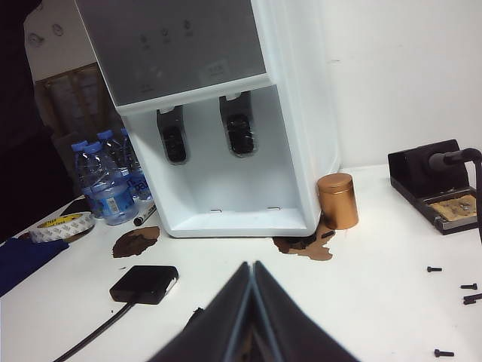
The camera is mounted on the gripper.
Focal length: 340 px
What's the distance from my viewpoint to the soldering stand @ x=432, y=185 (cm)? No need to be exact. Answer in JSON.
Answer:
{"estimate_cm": 45}
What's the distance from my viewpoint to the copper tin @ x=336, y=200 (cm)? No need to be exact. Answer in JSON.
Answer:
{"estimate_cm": 45}
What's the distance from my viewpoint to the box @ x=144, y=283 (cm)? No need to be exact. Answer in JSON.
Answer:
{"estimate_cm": 42}
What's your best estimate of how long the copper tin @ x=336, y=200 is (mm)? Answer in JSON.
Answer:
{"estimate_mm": 76}
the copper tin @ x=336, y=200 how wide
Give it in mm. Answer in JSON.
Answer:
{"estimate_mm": 44}
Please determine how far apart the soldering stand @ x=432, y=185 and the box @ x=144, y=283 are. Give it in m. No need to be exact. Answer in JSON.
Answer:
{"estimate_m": 0.39}
